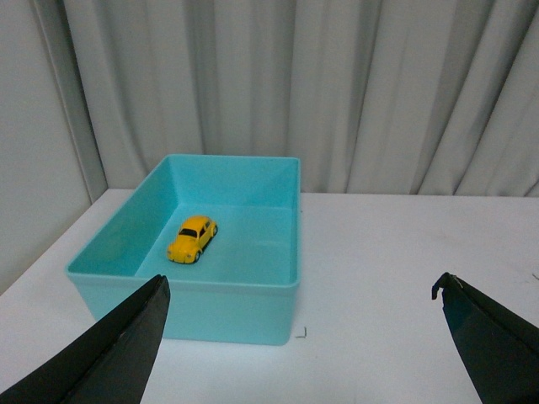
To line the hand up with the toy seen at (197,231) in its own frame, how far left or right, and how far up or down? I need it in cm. 11.4 cm to the left and 21.0 cm down.
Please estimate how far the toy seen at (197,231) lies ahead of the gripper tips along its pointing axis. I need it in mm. About 333 mm.
